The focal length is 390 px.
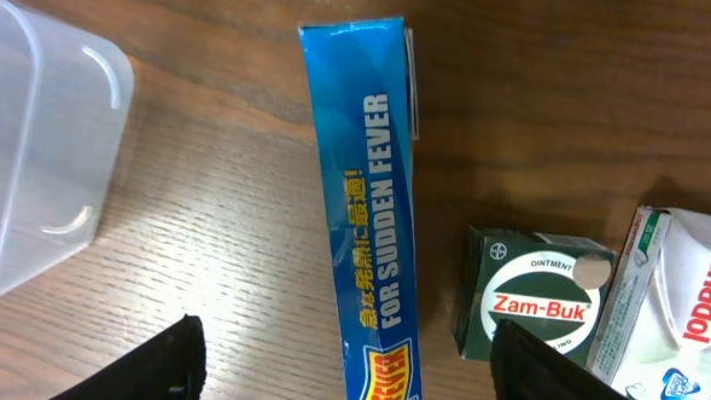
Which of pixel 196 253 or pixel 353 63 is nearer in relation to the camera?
pixel 353 63

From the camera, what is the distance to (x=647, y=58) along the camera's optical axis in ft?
0.62

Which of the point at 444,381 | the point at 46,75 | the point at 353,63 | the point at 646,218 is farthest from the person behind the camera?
the point at 444,381

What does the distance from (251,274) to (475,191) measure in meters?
0.13

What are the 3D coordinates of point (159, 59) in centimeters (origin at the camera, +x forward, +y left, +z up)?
(19.0, 9.6, 6.9)

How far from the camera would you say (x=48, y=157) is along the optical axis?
17.7 centimetres

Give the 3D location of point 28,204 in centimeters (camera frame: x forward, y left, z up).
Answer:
(17.5, 15.0, -0.2)

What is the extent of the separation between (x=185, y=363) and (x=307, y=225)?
0.13 metres

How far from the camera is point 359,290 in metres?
0.10

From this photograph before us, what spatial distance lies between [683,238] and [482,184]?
0.09 metres

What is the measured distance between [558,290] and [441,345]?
71mm

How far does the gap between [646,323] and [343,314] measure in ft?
0.54

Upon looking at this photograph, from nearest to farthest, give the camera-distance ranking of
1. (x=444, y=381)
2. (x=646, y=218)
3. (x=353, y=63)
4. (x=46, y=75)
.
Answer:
(x=353, y=63) → (x=46, y=75) → (x=646, y=218) → (x=444, y=381)

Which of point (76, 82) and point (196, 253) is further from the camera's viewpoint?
point (196, 253)

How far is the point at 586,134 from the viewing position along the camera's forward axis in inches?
7.69

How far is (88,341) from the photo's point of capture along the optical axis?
0.22m

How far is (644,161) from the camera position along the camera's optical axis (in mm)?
198

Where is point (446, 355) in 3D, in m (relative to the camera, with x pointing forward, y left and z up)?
(0.221, -0.051, -0.088)

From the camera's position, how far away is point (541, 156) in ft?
0.65

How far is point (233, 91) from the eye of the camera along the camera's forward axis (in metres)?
0.19

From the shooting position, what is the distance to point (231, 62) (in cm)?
19.0

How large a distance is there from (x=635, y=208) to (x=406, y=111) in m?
0.17

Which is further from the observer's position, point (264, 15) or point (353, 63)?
point (264, 15)
